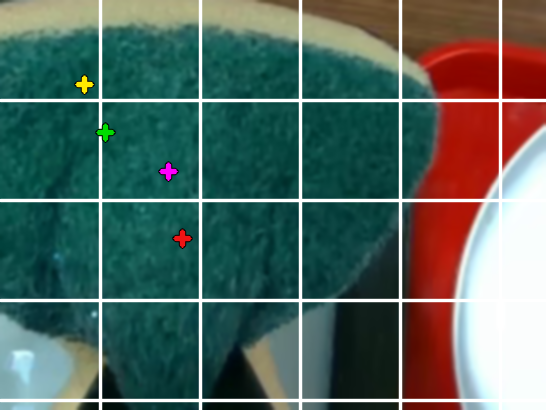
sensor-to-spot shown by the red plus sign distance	76 mm
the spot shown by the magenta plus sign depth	73 mm
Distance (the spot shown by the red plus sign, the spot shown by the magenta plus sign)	8 mm
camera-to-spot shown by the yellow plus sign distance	68 mm
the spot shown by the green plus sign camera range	71 mm
